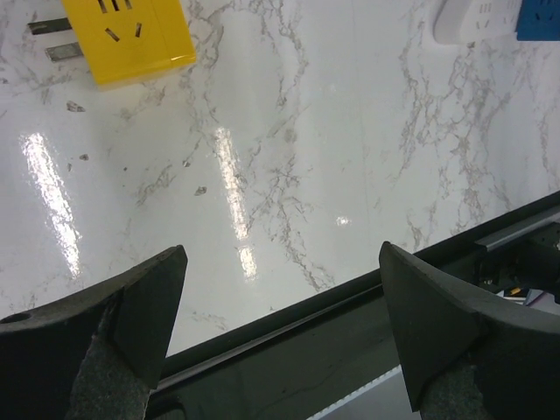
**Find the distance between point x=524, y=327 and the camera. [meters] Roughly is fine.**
approx. 0.06 meters

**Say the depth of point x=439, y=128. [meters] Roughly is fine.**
approx. 0.39 meters

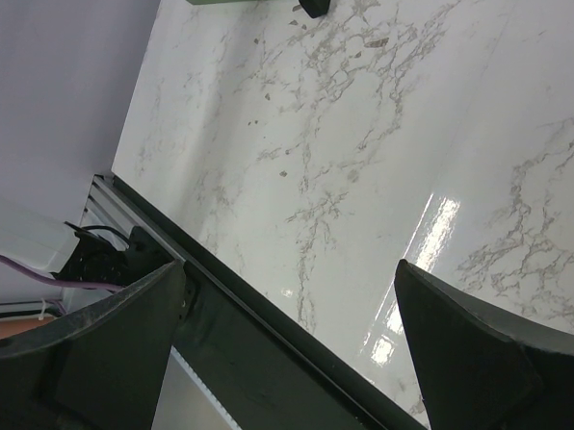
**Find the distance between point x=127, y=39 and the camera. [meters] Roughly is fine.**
approx. 0.70 meters

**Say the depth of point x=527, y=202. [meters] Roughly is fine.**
approx. 0.28 meters

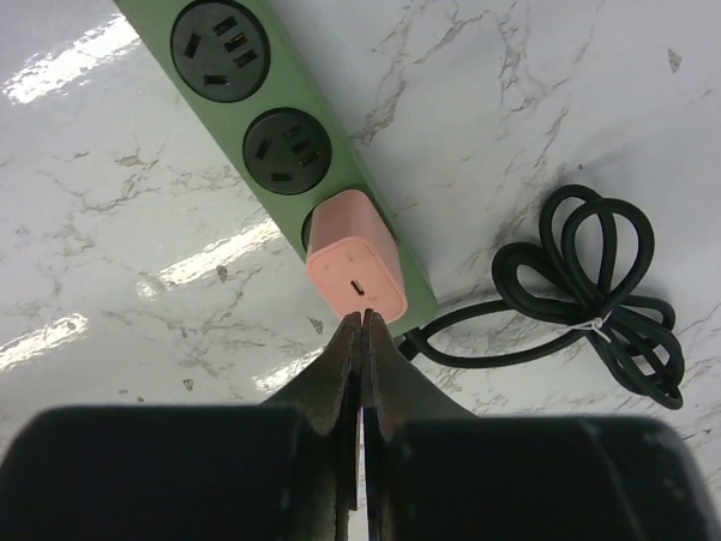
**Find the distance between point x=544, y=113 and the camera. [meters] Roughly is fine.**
approx. 0.23 meters

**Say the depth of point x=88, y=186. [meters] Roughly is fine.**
approx. 0.23 meters

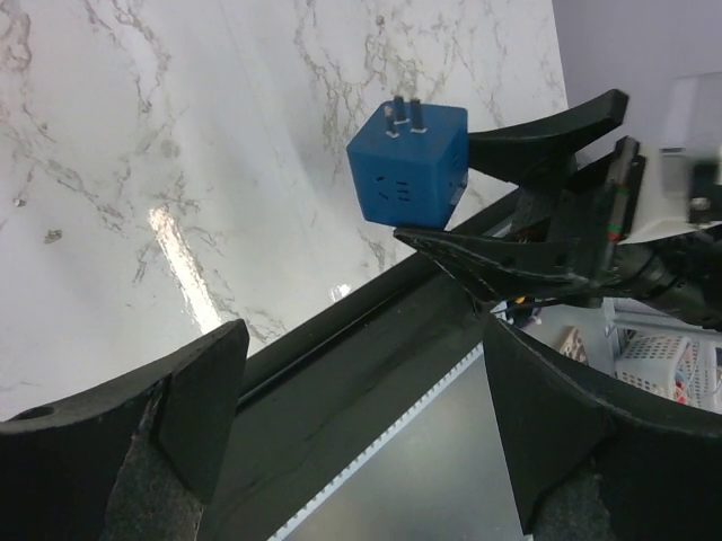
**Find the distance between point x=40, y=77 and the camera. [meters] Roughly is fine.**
approx. 0.26 meters

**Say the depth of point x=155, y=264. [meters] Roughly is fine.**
approx. 0.31 meters

